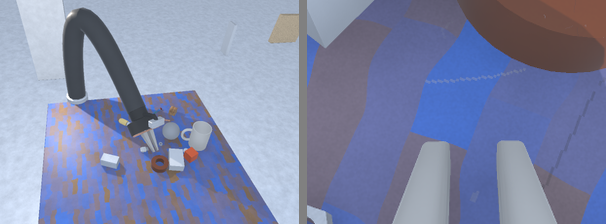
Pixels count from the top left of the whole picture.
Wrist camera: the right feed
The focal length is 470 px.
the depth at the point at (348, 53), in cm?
11.7
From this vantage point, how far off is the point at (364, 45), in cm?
11.8
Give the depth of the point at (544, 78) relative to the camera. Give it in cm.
11.8
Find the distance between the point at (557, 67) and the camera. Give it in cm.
11.7
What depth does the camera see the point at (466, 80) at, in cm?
11.7
